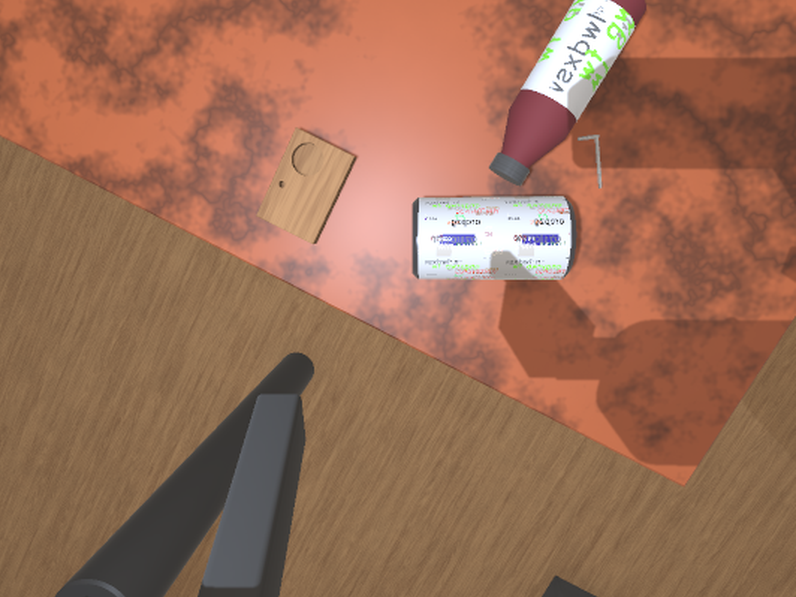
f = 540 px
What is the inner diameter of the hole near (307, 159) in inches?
1.1
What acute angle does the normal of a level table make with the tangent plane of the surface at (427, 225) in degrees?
69
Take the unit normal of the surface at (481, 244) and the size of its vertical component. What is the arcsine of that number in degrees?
85
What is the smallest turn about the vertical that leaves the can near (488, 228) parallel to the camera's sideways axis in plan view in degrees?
0
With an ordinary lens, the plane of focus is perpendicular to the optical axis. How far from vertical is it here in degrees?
80
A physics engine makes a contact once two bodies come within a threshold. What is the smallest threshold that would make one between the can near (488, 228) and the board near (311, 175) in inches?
2.5
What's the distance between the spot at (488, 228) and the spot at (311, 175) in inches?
6.2
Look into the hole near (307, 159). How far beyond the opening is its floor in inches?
0.3
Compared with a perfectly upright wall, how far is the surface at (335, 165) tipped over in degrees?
90
